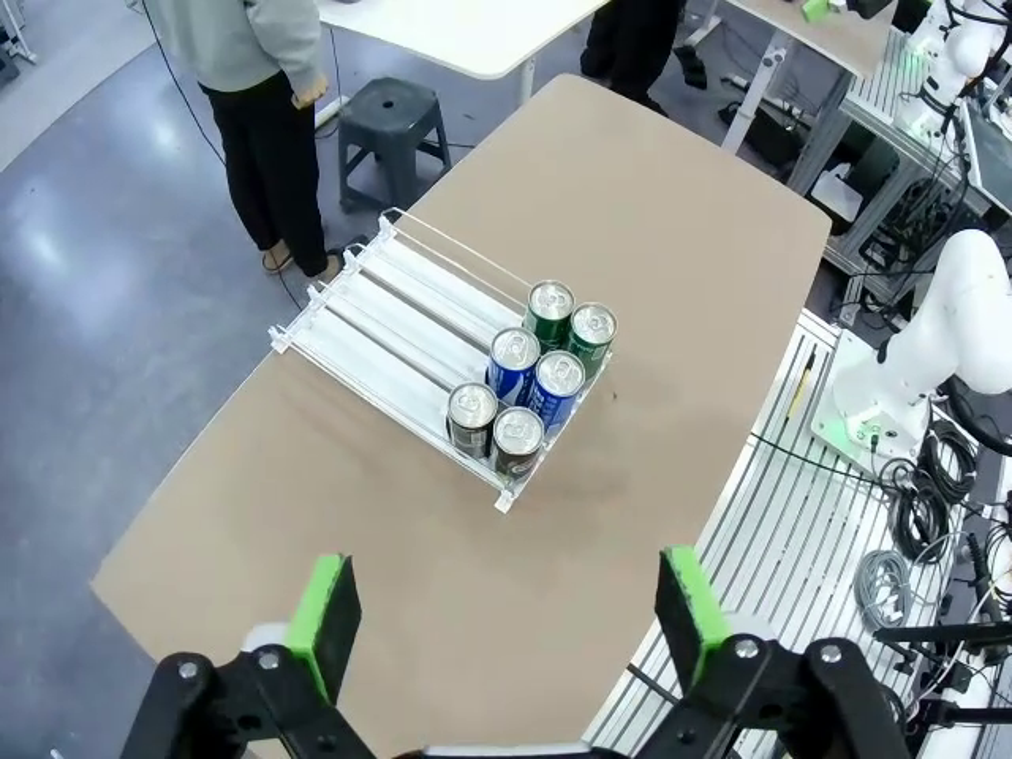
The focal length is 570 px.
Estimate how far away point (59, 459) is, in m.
1.46
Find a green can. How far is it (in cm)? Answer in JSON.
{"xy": [549, 301], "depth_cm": 61.6}
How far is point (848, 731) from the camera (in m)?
0.07
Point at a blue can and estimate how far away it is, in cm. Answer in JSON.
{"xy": [514, 351], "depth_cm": 58.9}
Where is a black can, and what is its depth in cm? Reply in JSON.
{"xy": [472, 410], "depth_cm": 57.6}
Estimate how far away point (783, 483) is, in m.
0.84
